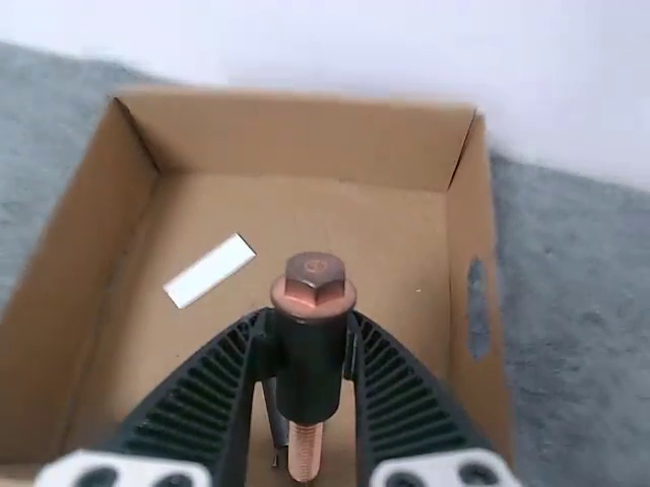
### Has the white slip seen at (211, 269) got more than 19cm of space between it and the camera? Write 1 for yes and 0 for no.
1

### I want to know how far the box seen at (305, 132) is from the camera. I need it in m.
0.257m

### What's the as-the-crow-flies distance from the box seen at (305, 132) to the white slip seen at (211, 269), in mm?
96mm

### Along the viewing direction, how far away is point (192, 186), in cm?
29.6cm

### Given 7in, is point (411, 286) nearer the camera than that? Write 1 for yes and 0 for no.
0

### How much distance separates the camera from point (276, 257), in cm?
27.2cm

